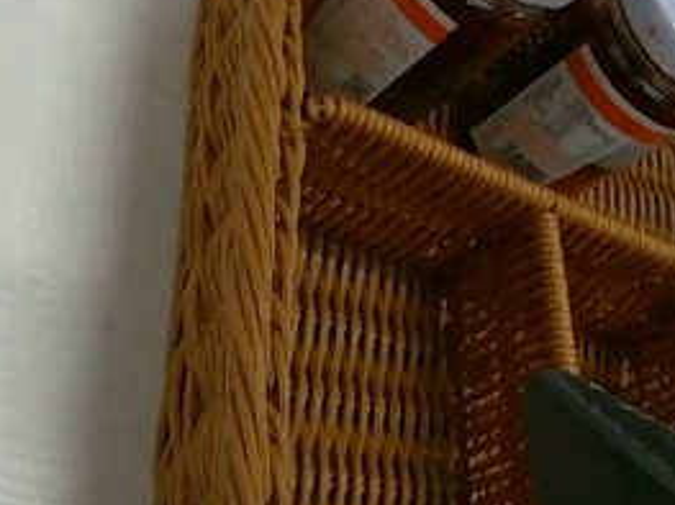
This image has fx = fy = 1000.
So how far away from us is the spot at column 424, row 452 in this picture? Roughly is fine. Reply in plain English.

Around 31 cm.

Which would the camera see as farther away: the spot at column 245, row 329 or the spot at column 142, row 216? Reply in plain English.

The spot at column 142, row 216 is further.

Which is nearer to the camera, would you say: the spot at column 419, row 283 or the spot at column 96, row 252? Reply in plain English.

Pretty sure it's the spot at column 96, row 252.

